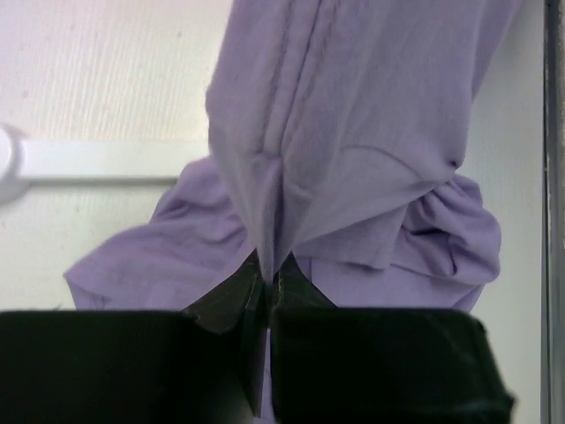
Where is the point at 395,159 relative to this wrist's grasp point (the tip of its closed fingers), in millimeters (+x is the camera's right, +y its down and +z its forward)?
(62, -46, 26)

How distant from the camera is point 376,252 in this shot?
253 mm

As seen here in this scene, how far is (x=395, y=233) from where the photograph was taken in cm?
25.0

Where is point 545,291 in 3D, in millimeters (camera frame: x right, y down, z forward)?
(225, 65, 294)

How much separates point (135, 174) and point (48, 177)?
0.203ft

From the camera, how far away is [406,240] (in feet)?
0.876

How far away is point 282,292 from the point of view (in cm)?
9.3

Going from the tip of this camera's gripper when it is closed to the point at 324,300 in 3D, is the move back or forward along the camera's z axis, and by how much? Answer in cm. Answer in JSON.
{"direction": "back", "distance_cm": 6.0}

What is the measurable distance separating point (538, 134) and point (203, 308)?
35.1 centimetres

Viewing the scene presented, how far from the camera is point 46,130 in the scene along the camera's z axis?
26.5 centimetres

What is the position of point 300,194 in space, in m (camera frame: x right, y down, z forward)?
(0.005, -0.007, 0.113)

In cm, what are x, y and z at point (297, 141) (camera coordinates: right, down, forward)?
(0.4, -2.3, 10.8)

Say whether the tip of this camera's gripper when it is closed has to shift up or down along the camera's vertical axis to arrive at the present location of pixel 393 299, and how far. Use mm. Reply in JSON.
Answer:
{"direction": "down", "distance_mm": 47}

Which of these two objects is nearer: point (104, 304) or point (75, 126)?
point (104, 304)

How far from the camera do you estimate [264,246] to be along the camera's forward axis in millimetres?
114

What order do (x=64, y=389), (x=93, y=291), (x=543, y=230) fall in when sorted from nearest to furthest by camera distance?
(x=64, y=389)
(x=93, y=291)
(x=543, y=230)

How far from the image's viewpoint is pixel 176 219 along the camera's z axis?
0.248 metres

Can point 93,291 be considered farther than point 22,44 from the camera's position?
No

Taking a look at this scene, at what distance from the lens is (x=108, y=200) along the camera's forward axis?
10.40 inches

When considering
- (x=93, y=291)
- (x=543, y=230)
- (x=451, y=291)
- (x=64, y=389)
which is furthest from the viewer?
(x=543, y=230)

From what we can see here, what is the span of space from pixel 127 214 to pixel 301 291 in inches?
8.39

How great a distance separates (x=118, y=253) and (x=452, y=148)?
22.2 centimetres

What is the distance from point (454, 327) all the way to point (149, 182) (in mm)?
264

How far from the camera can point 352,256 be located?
25.7 cm

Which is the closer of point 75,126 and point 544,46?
point 75,126

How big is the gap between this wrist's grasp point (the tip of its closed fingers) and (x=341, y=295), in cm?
13.7

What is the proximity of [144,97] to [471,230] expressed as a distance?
26.9 centimetres
